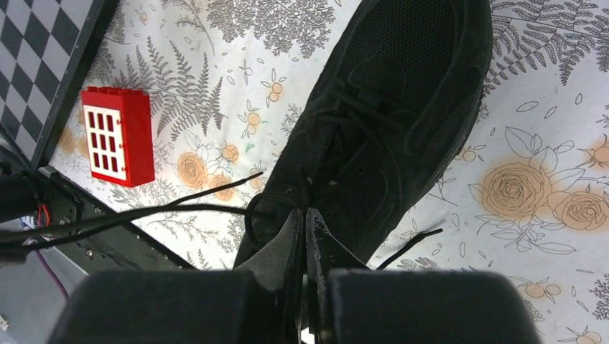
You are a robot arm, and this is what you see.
[INFO] the spot at (405, 230) z-depth (cm): 25.3
[INFO] measured distance the spot at (14, 124) to the spot at (116, 247) (cm): 21.2
[INFO] nearer the camera, the spot at (26, 297) or the spot at (478, 84): spot at (478, 84)
[INFO] the spot at (116, 247) camera depth (cm): 41.5
[INFO] camera depth of the spot at (14, 124) (cm): 40.8
